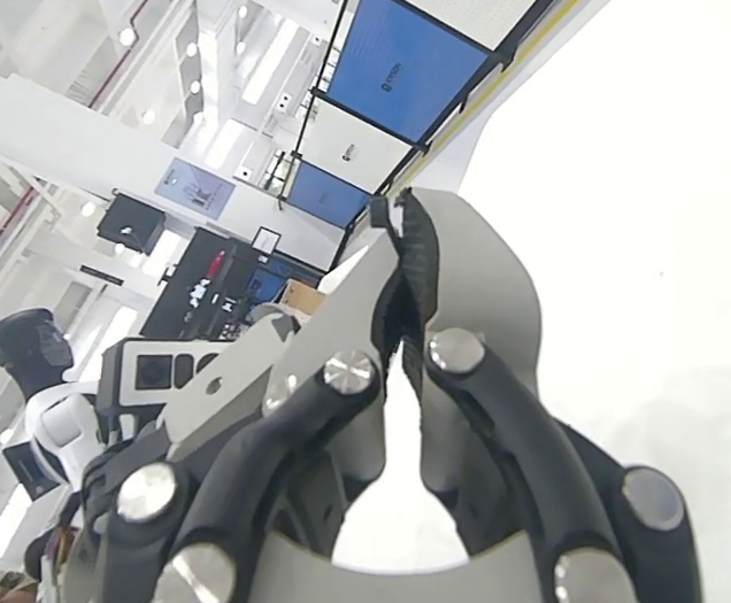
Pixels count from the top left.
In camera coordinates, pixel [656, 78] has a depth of 31 cm.
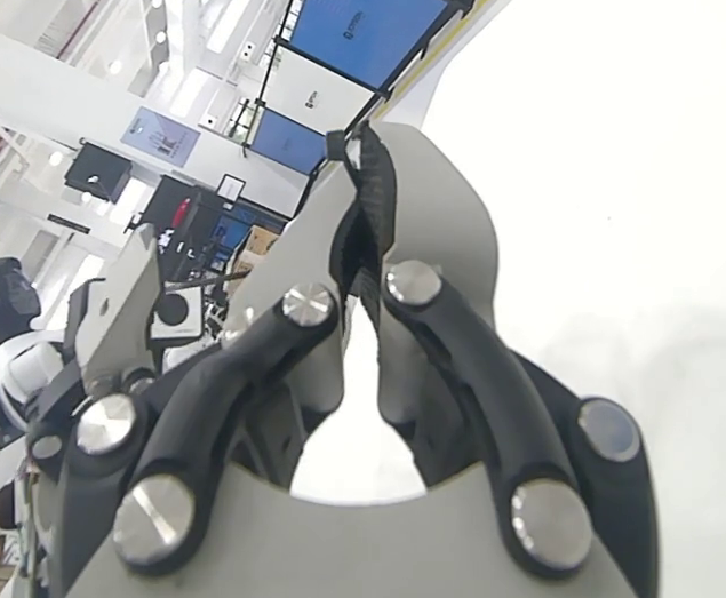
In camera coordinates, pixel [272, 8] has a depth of 550 cm.
